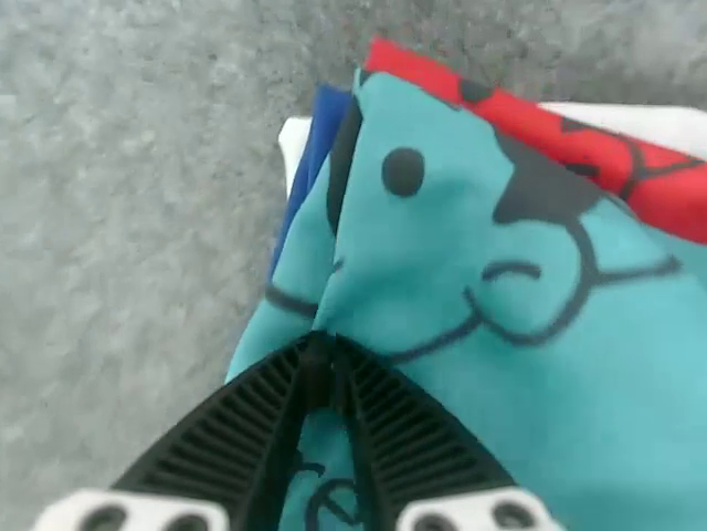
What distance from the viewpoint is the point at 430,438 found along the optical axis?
9.4 cm

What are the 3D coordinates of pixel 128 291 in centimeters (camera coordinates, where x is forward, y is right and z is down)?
(17.1, -8.0, 0.9)

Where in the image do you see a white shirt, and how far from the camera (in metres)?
[293,137], 0.150 metres

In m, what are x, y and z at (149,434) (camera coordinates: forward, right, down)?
(0.174, -0.074, 0.058)

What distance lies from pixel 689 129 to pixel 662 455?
0.096m

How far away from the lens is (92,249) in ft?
0.560

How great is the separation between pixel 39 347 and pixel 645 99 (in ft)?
0.713

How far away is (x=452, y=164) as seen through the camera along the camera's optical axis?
0.121 meters

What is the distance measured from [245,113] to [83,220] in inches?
2.62

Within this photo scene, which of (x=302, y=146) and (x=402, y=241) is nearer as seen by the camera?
(x=402, y=241)

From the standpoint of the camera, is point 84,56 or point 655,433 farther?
point 84,56

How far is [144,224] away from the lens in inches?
6.65

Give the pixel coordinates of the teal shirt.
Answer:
(497, 333)

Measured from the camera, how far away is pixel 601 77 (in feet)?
0.513

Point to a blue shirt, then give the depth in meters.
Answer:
(318,145), 0.138 meters

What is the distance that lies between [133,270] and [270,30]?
0.301 ft

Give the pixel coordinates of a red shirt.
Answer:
(619, 166)

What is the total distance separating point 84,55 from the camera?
0.544 feet

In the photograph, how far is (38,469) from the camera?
0.582 ft

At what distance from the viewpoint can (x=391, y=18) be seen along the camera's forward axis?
0.523 feet
